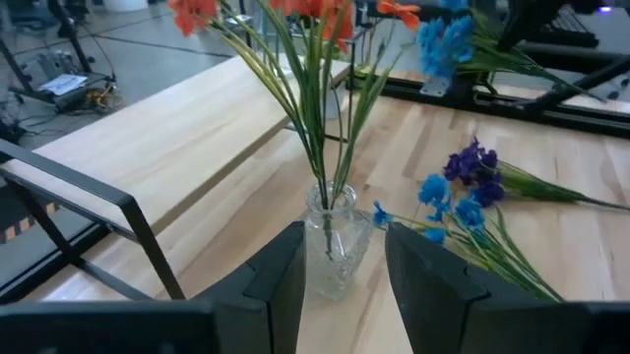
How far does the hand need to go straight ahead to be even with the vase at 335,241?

0.147 m

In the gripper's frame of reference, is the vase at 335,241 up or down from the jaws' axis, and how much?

down by 0.090 m

